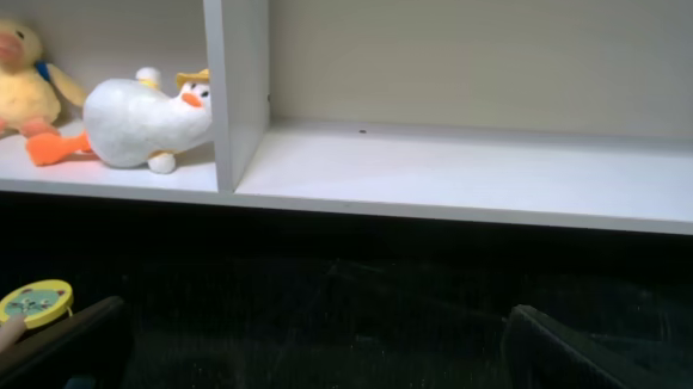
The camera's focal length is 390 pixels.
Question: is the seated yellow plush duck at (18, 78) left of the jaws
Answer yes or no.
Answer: yes

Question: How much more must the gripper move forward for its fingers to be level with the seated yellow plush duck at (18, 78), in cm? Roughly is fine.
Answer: Measured along the approach axis, the fingertips are short of the seated yellow plush duck at (18, 78) by 31 centimeters.

